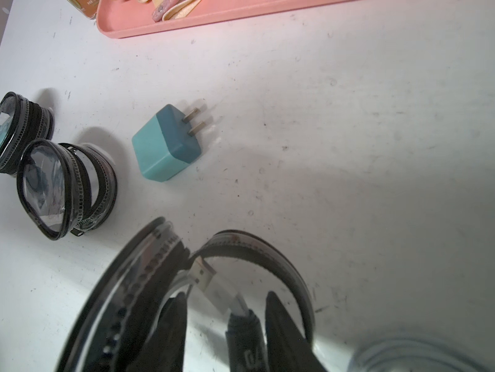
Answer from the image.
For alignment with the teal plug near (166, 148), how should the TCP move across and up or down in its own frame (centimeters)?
Left: 4.5cm, up: 4.1cm.
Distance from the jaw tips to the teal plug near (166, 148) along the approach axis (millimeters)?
85mm.
